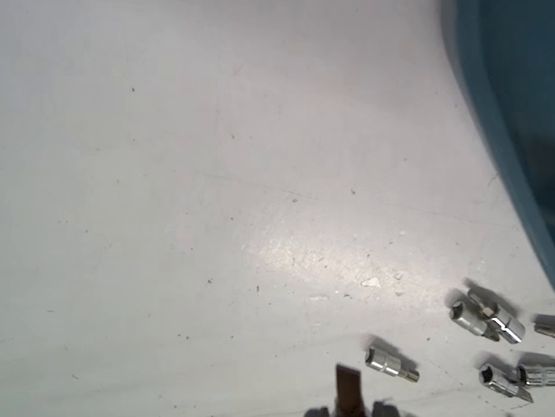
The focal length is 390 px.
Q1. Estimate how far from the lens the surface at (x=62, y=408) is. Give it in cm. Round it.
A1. 25 cm

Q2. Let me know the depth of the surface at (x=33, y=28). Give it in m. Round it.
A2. 0.16 m

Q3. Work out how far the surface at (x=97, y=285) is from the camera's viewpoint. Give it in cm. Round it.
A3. 21 cm

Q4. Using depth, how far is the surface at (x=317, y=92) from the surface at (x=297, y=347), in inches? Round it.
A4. 5 in

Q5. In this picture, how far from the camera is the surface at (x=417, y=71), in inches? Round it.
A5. 6 in

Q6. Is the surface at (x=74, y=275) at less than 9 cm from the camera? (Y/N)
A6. N

